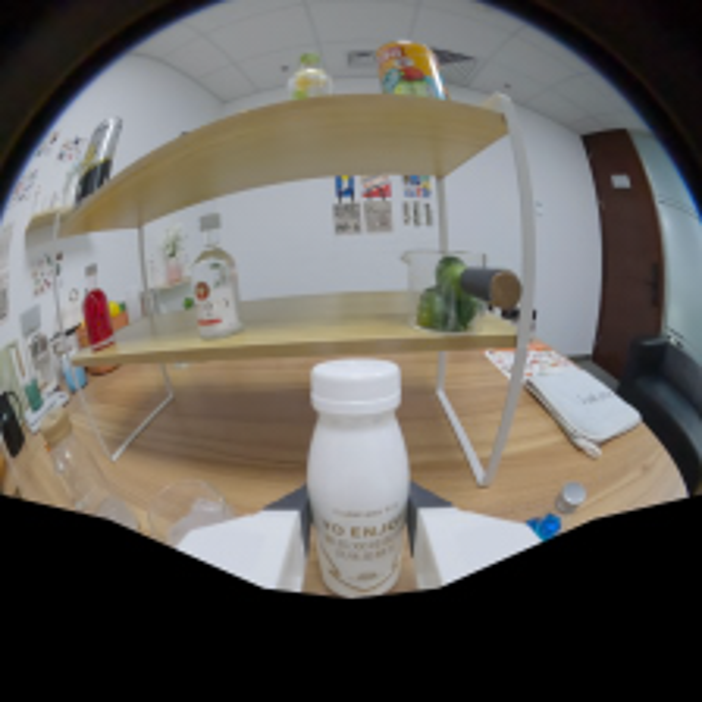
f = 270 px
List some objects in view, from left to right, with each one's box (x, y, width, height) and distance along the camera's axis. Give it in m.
- wooden two-tier shelf: [53, 94, 483, 392], 0.166 m
- clear plastic cup: [147, 479, 88, 66], 0.150 m
- clear glass bottle: [191, 213, 53, 125], 0.177 m
- silver metal cap: [201, 213, 22, 19], 0.173 m
- glass pitcher: [401, 251, 85, 81], 0.169 m
- blue plastic object: [526, 514, 35, 28], 0.112 m

